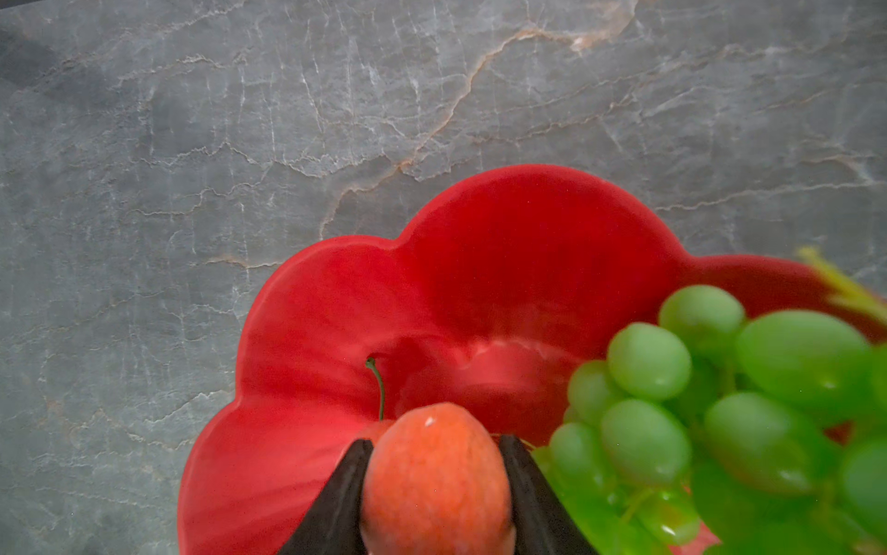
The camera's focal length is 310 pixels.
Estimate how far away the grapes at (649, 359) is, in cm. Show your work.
True size ≈ 1.7 cm
Edge pixels: (639, 396), (659, 327)
Size in pixels = √((659 − 639)² + (396 − 327)²) = 72 px
Distance = focal length × true size / size in pixels = 310 × 1.7 / 72 = 7.3 cm
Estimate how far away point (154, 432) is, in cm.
19.9
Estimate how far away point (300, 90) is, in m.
0.181
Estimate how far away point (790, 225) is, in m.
0.121
